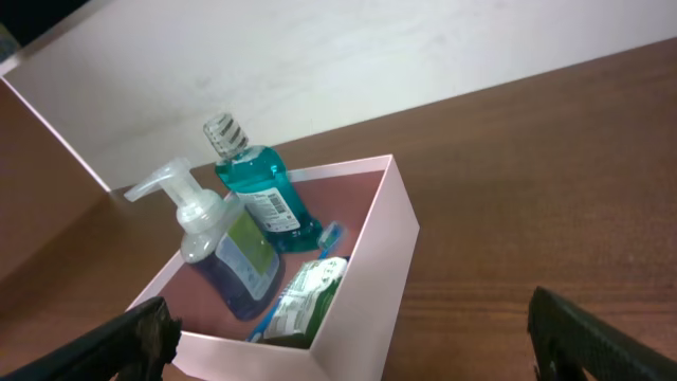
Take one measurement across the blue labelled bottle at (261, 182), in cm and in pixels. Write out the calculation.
True span ≈ 17.5 cm
Edge pixels: (212, 119), (313, 249)
Span in the image = √((313 − 212)² + (249 − 119)²) = 165 px
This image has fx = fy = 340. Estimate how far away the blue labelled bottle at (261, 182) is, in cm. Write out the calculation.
Depth = focal length × true span ÷ span in the image = 340 × 17.5 ÷ 165 = 36.1 cm
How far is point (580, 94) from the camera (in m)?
0.439
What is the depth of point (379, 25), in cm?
54.9
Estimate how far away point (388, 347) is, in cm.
26.4
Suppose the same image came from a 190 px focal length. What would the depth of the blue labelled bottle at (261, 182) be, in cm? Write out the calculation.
Depth = focal length × true span ÷ span in the image = 190 × 17.5 ÷ 165 = 20.2 cm
